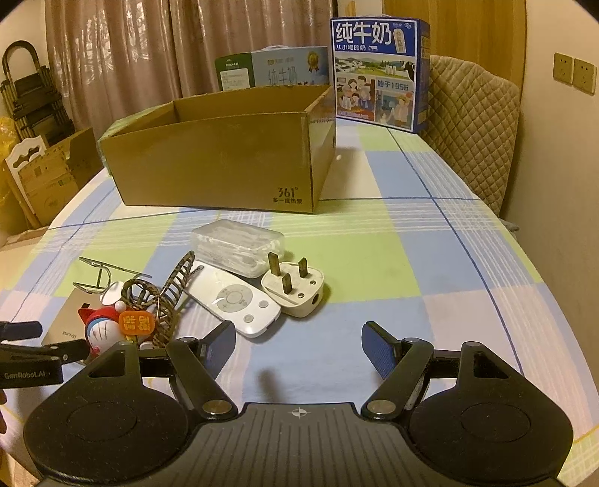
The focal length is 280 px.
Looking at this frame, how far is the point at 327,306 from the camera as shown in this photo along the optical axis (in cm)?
23.8

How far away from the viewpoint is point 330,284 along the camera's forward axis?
0.843ft

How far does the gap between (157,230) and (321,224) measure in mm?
224

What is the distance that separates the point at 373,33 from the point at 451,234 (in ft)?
1.637

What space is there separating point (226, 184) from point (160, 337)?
8.27 inches

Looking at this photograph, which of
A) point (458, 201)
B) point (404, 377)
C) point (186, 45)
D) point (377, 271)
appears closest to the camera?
point (404, 377)

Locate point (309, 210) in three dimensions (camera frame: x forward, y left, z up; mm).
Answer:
(342, -13, 60)

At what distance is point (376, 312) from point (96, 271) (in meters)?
0.339

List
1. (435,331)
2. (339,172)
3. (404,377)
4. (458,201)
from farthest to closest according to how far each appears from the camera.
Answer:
(339,172), (458,201), (435,331), (404,377)

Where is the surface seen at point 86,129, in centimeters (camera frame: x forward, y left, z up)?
(92.6, 99.8, 61.2)

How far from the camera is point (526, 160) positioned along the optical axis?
64.1 cm

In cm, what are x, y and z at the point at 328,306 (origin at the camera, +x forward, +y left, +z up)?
(23.8, -2.5, -4.1)

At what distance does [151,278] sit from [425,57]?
676mm

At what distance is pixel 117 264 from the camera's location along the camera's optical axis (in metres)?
0.305

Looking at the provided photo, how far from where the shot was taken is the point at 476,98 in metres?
0.573

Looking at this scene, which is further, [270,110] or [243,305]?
[270,110]

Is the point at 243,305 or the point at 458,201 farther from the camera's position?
the point at 458,201

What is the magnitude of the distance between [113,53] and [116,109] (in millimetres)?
386

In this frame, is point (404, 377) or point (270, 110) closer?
point (404, 377)

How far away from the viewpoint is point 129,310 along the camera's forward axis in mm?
191

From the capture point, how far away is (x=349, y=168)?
1.438ft

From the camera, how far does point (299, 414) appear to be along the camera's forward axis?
0.055 m

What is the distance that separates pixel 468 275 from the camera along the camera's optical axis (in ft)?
0.810
